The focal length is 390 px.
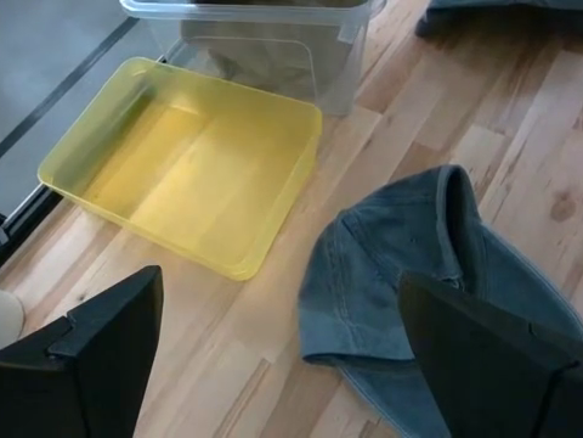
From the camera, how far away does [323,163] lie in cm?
44.3

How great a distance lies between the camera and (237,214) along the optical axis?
0.423 meters

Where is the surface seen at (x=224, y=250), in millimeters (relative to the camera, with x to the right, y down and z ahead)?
(-71, 32, 406)

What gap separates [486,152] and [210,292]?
32.2cm

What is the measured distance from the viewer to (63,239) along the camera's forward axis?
430mm

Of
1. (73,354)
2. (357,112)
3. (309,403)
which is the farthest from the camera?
(357,112)

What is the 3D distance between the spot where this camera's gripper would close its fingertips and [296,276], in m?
0.281

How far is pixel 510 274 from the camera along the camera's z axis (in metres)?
0.315

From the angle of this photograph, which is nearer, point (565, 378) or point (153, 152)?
point (565, 378)

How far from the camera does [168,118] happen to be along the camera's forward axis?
0.492 m

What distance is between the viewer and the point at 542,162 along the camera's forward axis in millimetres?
419

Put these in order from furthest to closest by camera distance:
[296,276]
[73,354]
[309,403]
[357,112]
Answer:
[357,112] > [296,276] > [309,403] > [73,354]

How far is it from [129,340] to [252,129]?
0.410m

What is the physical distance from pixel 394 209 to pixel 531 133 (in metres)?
0.181

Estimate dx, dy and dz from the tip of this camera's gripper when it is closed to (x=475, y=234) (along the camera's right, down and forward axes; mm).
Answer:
(144, -8, 214)

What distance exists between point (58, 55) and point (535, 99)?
213.0 cm

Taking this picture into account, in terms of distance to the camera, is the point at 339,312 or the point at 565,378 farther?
the point at 339,312

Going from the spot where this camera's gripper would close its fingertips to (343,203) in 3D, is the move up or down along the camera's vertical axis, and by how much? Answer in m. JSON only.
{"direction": "up", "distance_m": 0.036}

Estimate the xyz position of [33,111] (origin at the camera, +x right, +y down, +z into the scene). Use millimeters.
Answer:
(-1195, -498, 1720)

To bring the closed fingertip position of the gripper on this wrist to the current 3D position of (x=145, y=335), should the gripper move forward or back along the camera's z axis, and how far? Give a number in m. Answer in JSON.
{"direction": "back", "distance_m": 0.022}

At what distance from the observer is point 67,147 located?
41.9 centimetres

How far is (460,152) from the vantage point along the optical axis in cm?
43.3

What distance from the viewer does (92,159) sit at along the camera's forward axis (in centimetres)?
45.7

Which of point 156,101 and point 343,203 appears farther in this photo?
point 156,101

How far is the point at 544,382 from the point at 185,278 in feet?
1.202

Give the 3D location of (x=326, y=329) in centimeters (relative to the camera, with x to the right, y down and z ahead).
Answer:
(2.7, 8.9, 32.2)

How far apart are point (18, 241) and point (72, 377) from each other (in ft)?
1.519
